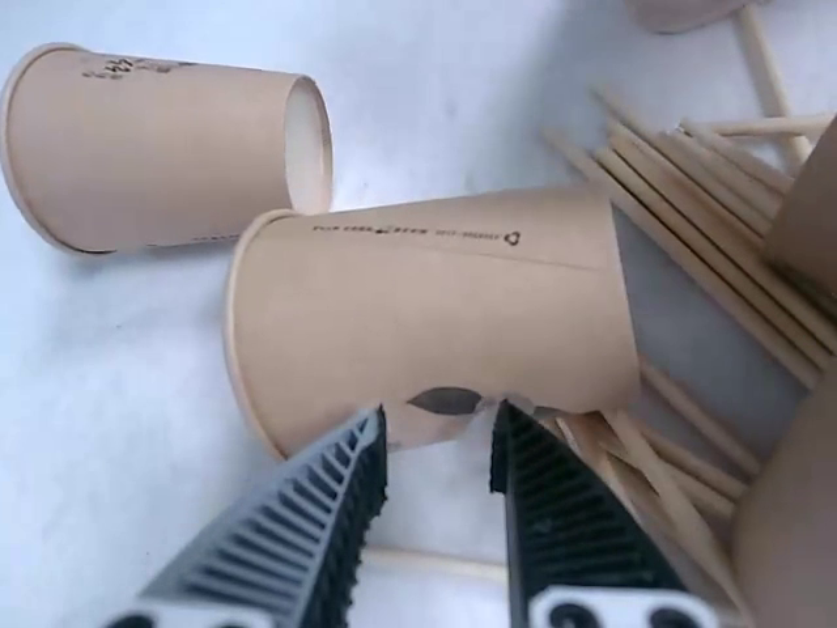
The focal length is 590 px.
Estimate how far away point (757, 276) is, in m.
0.169
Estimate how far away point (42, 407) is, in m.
0.212
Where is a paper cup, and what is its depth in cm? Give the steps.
Pixel: (132, 151)
Edge pixels: (166, 60), (166, 244)
Apparent size = 244 − 60 = 184 px
Real size ≈ 5.7 cm
Distance from the camera = focal length × real size ÷ apparent size = 590 × 5.7 ÷ 184 = 18.3 cm
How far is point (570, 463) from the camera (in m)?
0.108
